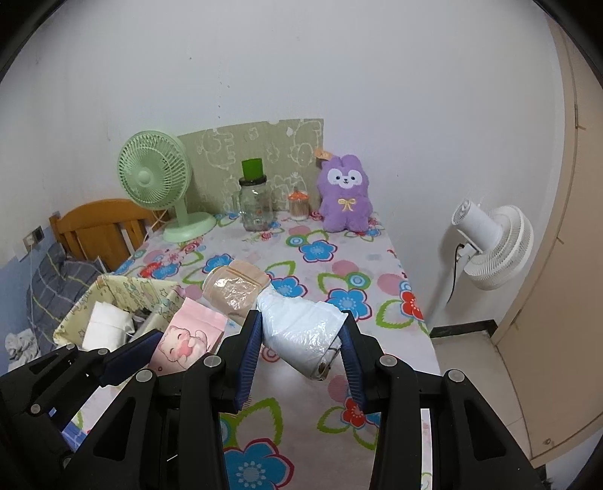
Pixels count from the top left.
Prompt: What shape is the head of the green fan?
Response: The head of the green fan is round.

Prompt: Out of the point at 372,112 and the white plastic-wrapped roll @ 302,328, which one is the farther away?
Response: The point at 372,112.

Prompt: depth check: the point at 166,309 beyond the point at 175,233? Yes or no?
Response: No.

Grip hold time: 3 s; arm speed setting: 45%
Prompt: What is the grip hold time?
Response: 3 s

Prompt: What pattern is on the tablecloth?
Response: The tablecloth has a pattern of colourful flowers and green leaves.

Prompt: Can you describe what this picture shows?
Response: A black two-fingered gripper holds a white plastic-wrapped item over a table that has a fan, a glass jar, a purple plush toy and a storage box on it, with a white fan standing off to the right.

